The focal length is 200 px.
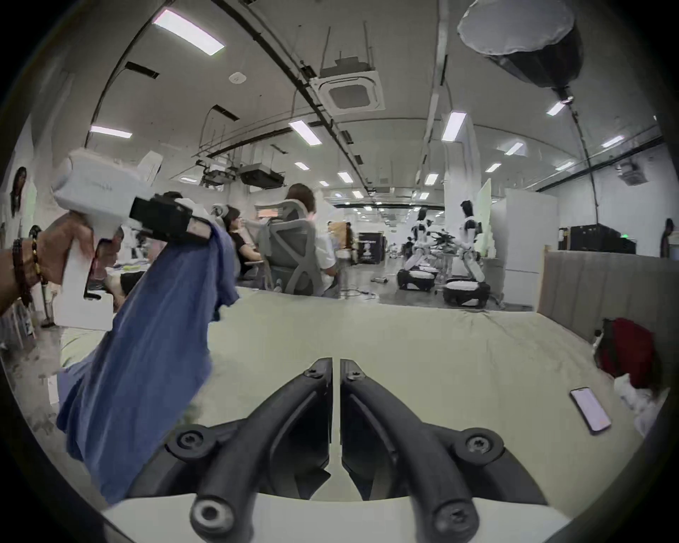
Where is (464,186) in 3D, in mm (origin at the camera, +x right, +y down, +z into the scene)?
(3577, -2438, 4732)

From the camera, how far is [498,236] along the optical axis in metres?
2.579

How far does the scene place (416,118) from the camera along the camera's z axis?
4632 millimetres

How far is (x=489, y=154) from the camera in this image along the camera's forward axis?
4.646 meters

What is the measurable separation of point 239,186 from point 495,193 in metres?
9.346

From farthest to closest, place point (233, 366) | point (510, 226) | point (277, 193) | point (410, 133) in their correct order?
1. point (277, 193)
2. point (410, 133)
3. point (510, 226)
4. point (233, 366)

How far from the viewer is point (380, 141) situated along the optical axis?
5994 mm

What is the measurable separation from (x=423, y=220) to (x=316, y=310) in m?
3.302

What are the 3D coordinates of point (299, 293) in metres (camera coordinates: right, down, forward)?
(-0.253, 0.136, 1.242)

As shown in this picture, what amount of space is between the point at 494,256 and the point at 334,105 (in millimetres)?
3705

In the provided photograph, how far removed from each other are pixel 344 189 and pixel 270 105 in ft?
14.475

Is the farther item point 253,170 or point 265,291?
point 253,170

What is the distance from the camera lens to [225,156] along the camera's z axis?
590.3 cm

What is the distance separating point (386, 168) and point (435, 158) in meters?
2.147

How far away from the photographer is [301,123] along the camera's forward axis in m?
3.465

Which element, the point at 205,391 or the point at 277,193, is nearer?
the point at 205,391

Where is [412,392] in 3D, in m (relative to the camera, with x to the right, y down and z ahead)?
(0.153, 0.252, 0.356)

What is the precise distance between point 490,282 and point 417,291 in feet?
4.436

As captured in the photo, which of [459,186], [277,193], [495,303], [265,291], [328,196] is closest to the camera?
[265,291]

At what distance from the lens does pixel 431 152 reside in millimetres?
5472

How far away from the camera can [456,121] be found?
2.781 meters

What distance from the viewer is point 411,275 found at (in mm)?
3496

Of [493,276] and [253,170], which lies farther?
[253,170]
